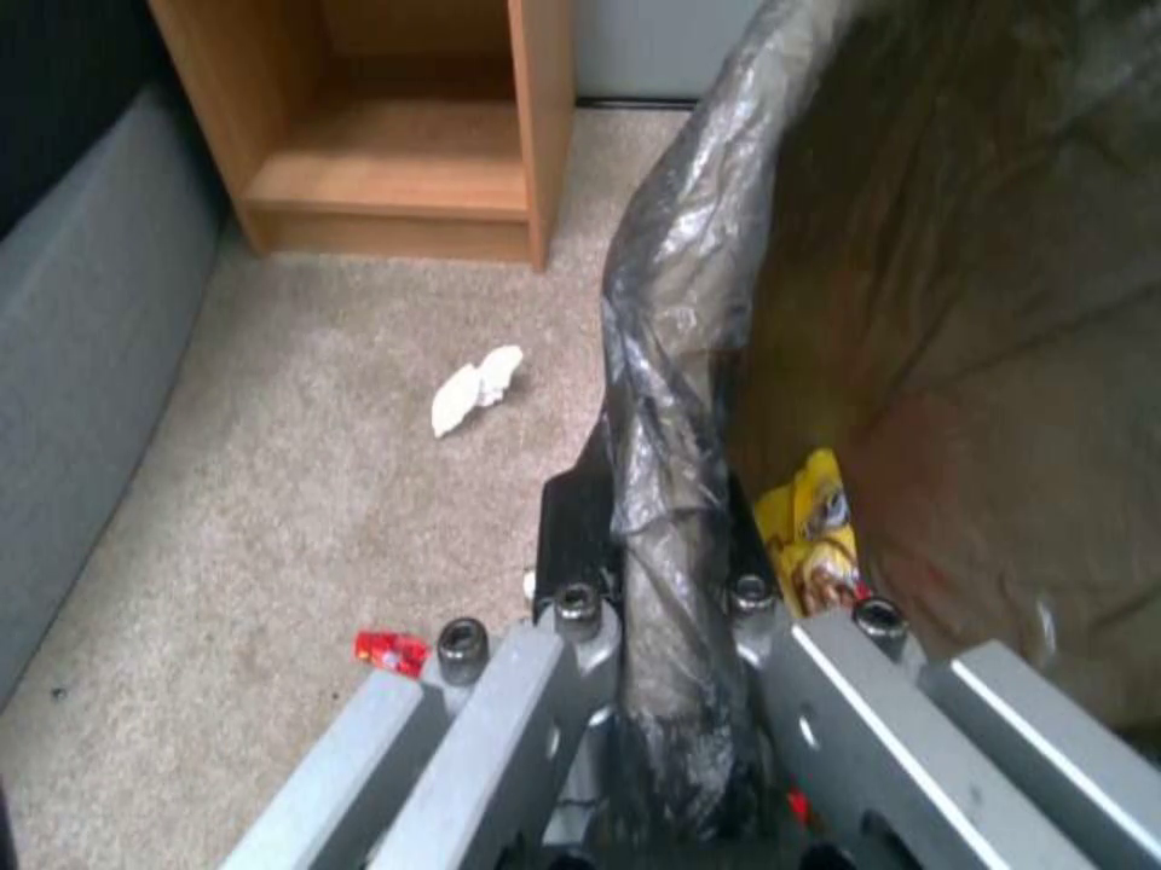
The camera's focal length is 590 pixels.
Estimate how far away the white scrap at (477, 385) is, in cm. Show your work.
Physical size ~ 11.0 cm
Edge pixels: (432, 414), (521, 359)
Apparent size = sqrt((521 - 432)**2 + (414 - 359)**2) = 105 px
Distance = focal length * physical size / apparent size = 590 * 11.0 / 105 = 61.8 cm
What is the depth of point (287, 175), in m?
0.796
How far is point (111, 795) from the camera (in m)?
0.468
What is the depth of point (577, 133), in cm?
95.2
